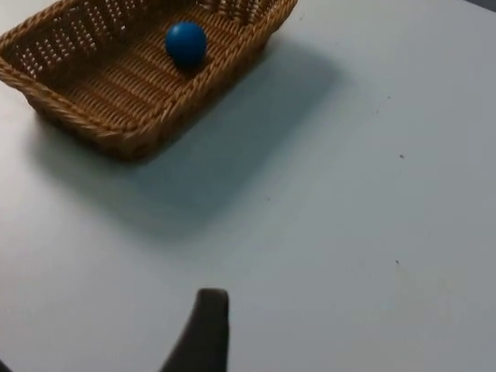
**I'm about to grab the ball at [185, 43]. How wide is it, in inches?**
1.8 in

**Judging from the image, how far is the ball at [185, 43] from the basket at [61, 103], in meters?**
0.158 m

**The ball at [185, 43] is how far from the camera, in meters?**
0.569 m

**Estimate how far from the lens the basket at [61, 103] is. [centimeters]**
47.6 cm

